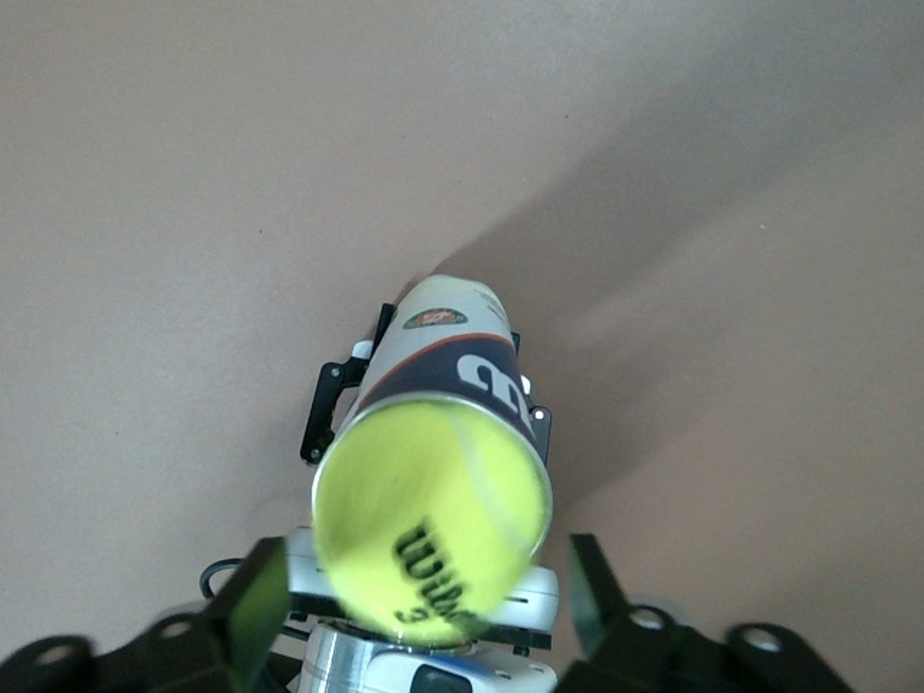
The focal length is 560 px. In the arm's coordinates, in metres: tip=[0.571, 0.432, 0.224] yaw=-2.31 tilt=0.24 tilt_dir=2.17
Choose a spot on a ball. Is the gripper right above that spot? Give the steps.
Ball: pixel (433, 520)
Spot straight below the gripper: (428, 552)
Error right in the image ≈ 0.004 m
Error up in the image ≈ 0.028 m
Image right, in the arm's axes = (cos(yaw), sin(yaw)) = (cos(-2.31), sin(-2.31)) = (-0.674, -0.739)
Image up, in the arm's axes = (-sin(yaw), cos(yaw)) = (0.739, -0.674)
Move = error right × image right + error up × image up = 0.004 × (-0.674, -0.739) + 0.028 × (0.739, -0.674) = (0.018, -0.022) m
New position = tip + move = (0.571, 0.432) + (0.018, -0.022) = (0.589, 0.410) m
Distance to move = √(0.018² + (-0.022)²) = 0.028 m
Lined up (within 0.02 m)? 0.028 ≥ 0.02, so no
